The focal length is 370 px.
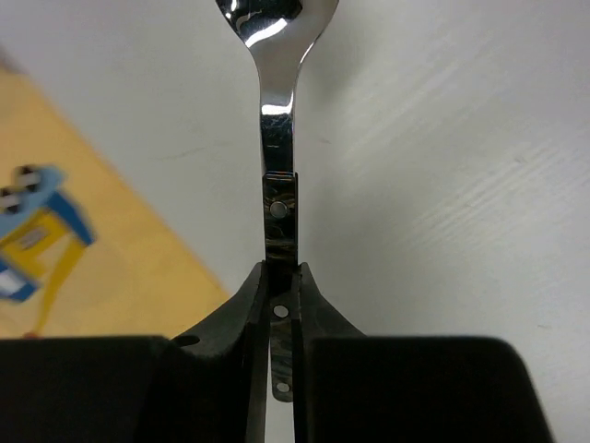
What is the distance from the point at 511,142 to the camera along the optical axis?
6.86 inches

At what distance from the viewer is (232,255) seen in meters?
0.218

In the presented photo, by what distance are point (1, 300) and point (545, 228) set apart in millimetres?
351

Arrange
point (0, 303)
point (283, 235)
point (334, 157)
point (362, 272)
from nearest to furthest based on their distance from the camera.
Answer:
1. point (283, 235)
2. point (334, 157)
3. point (362, 272)
4. point (0, 303)

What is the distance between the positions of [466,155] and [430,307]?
89 mm

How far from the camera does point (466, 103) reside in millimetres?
171

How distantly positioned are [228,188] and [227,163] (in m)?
0.014

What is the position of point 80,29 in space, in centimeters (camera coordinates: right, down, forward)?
(-11.1, -10.0, 18.5)

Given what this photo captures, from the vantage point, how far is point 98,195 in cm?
21.7

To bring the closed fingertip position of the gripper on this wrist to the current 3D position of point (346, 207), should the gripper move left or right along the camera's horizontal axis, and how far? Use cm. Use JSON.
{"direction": "right", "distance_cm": 3.2}

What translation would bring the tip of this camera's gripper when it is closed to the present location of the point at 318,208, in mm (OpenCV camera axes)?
(17, -28, 51)

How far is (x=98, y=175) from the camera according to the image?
213 millimetres

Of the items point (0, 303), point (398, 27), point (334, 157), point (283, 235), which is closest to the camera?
point (283, 235)

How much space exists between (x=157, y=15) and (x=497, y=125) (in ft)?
0.571

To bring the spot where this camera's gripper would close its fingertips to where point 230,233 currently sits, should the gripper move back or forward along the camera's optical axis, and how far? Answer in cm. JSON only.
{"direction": "forward", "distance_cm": 6.4}

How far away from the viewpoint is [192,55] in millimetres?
182

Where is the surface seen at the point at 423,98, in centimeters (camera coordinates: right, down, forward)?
(6.1, -6.0, 17.3)

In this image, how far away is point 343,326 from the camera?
8.4cm

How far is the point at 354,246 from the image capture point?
0.205 m

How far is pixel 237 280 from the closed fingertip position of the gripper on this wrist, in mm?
82

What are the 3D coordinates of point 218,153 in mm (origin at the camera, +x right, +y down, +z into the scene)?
(-43, -38, 198)

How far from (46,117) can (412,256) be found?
0.221 metres

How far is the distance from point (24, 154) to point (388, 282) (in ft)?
0.748

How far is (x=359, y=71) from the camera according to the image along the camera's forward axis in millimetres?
173

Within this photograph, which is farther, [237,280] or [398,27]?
[237,280]

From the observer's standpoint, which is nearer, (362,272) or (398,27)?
(398,27)

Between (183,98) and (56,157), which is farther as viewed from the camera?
(56,157)
